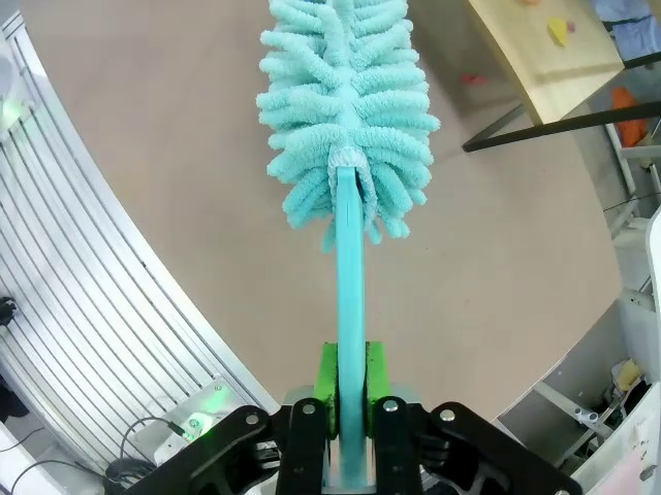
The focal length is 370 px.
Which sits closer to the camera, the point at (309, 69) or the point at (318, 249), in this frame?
The point at (309, 69).
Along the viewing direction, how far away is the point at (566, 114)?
11.8 inches.
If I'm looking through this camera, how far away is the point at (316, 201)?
5.6 inches.
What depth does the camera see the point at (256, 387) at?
23.7 inches.
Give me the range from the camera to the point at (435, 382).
19.7 inches.
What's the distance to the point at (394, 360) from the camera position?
19.1 inches.
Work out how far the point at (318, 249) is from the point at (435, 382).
10.1 inches.
